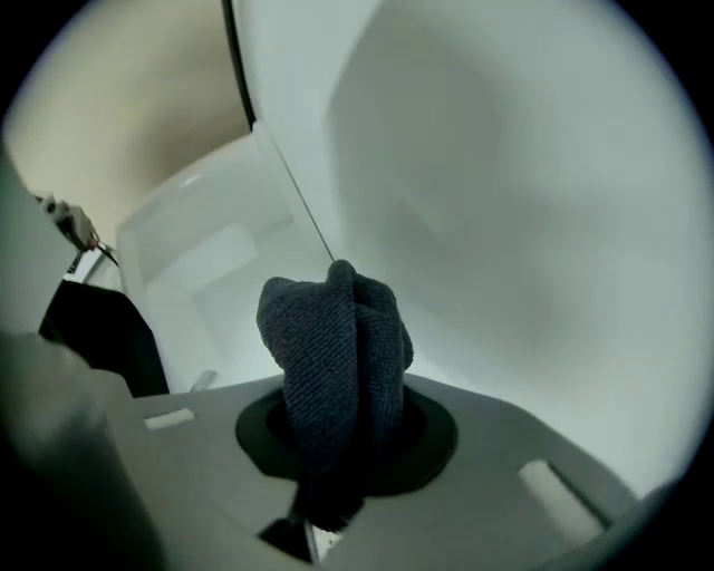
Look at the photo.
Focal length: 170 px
Is the spot at pixel 218,270 in excess of 70 cm from the lens?
[a] No
[b] Yes
a
depth of the spot at pixel 243,167 relative to the bunched dark blue knitted cloth near 335,334, how much more
[a] 104.6 cm
[b] 24.1 cm
[c] 64.1 cm
[d] 39.3 cm
b
Please tell me the depth of the spot at pixel 279,231 as seen from the camera.
[a] 68.7 cm
[b] 139.8 cm
[c] 33.7 cm
c
